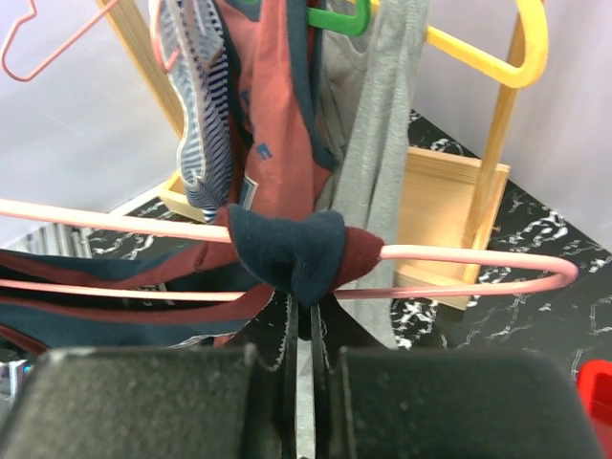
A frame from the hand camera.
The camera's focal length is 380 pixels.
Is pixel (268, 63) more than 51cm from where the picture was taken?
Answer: No
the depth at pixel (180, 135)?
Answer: About 68.4cm
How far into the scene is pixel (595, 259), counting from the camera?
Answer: About 52.6cm
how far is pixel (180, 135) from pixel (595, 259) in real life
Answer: About 69.7cm
